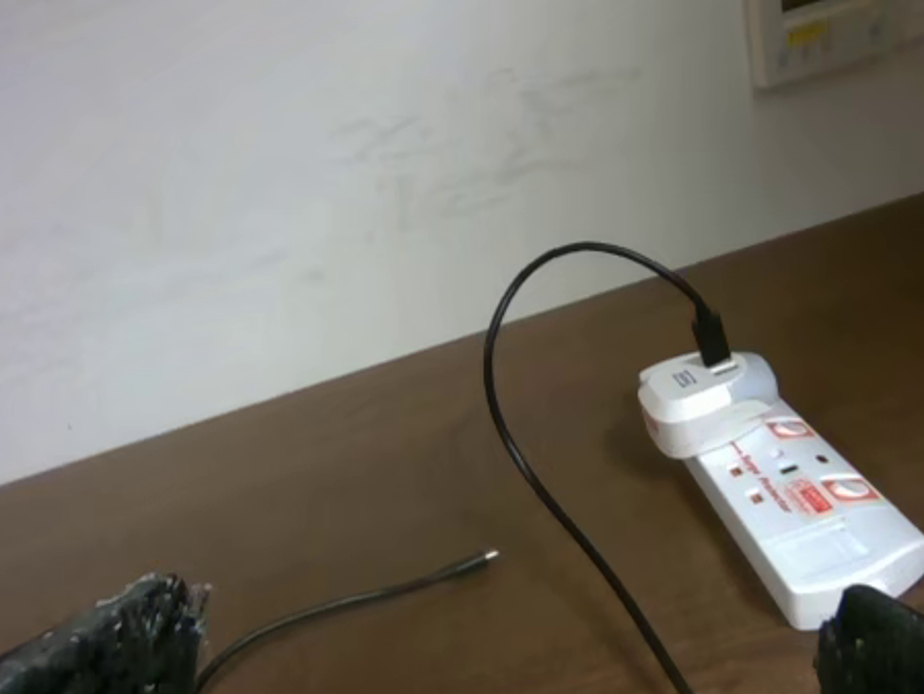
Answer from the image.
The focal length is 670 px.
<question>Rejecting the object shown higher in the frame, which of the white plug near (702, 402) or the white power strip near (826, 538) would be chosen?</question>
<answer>The white power strip.</answer>
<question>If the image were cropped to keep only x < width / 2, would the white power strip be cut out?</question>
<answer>Yes.</answer>
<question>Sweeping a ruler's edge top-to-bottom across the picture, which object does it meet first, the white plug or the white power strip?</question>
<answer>The white plug.</answer>
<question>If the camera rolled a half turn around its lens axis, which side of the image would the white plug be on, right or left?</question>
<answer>Left.</answer>
